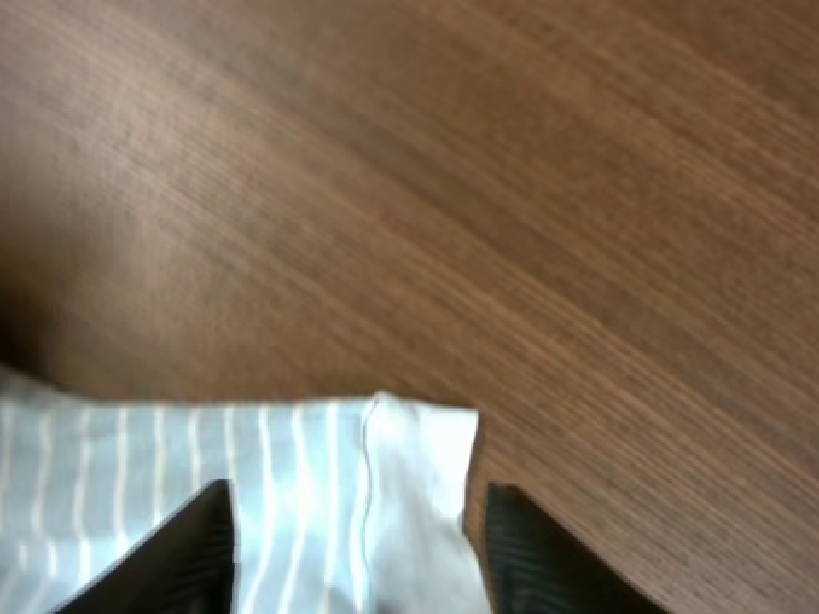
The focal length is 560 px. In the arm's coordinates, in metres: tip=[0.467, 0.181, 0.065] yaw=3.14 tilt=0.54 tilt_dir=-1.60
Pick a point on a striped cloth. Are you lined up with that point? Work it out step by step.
Striped cloth: pixel (5, 480)
Going straight down, the gripper lands at: (370, 447)
Error right in the image ≈ -0.113 m
Error up in the image ≈ -0.011 m
Image right, in the arm's axes = (cos(yaw), sin(yaw)) = (cos(3.14), sin(3.14)) = (-1.000, 0.002)
Image up, in the arm's axes = (-sin(yaw), cos(yaw)) = (-0.002, -1.000)
Move = error right * image right + error up * image up = -0.113 * (-1.000, 0.002) + (-0.011) * (-0.002, -1.000) = (0.113, 0.011) m
Target = tip + move = (0.467, 0.181) + (0.113, 0.011) = (0.580, 0.192) m
Length of the move = sqrt(0.113^2 + 0.011^2) = 0.114 m
Lined up (within 0.02 m)? 0.114 >= 0.02, so no
